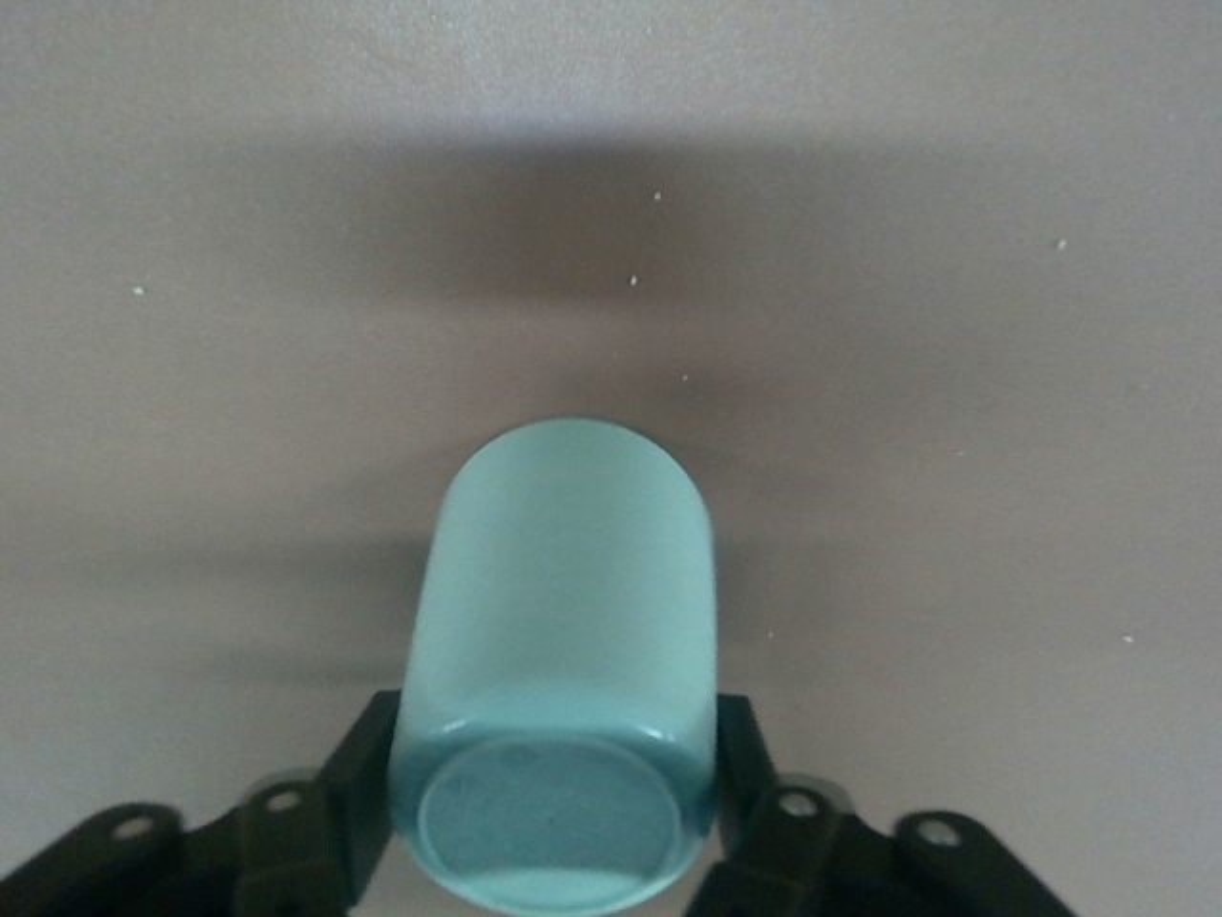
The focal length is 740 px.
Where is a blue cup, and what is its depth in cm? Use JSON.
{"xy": [558, 726], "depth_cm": 11.7}
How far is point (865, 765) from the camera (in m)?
0.23
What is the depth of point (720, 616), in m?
0.20
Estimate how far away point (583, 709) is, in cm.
11.8
